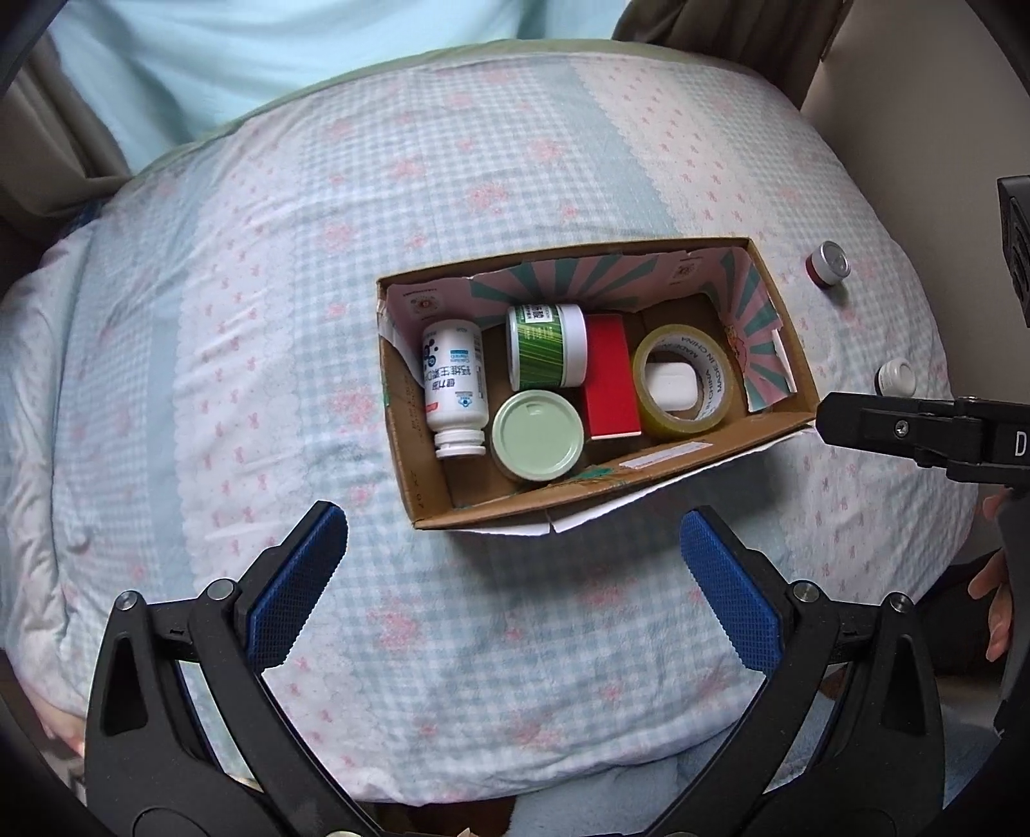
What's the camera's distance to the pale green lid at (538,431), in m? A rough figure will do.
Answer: 0.29
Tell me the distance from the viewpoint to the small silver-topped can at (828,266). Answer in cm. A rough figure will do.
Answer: 35
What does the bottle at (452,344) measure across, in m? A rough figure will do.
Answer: 0.05
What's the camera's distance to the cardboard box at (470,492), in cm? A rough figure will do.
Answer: 31
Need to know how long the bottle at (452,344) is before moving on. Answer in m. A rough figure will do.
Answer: 0.11
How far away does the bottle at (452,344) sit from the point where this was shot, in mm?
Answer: 298
